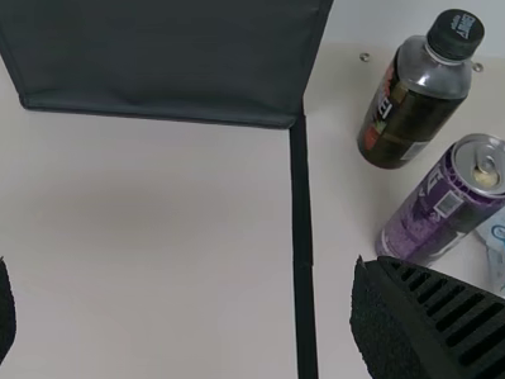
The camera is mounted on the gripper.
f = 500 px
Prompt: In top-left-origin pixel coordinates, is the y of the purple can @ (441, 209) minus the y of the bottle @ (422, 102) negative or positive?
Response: Positive

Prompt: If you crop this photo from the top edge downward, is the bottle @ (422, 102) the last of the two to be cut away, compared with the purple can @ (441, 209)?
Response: No

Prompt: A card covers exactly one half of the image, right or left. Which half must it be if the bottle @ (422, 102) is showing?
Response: Left

